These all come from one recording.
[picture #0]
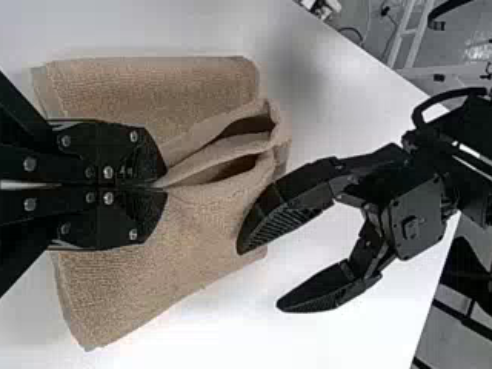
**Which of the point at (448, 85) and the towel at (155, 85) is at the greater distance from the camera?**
the point at (448, 85)

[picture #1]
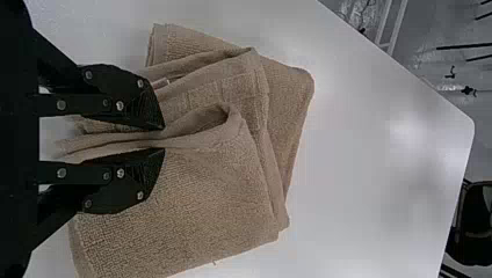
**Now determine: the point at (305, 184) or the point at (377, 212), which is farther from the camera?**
the point at (377, 212)

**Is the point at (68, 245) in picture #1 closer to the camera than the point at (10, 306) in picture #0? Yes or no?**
yes

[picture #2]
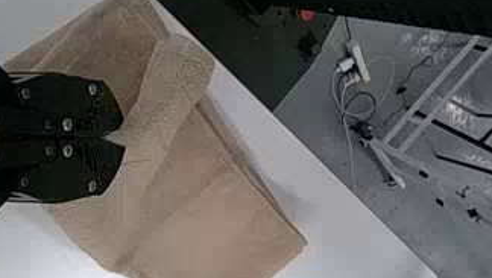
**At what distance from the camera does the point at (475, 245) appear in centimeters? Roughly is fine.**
296 centimeters

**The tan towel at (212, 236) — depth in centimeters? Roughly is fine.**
39 centimeters

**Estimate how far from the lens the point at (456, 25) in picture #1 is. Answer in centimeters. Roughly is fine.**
213 centimeters

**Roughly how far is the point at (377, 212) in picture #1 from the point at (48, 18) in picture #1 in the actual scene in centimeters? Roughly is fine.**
50 centimeters

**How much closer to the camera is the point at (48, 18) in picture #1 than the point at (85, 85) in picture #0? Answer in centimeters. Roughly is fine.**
6 centimeters

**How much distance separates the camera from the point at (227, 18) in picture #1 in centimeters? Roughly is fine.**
26 centimeters

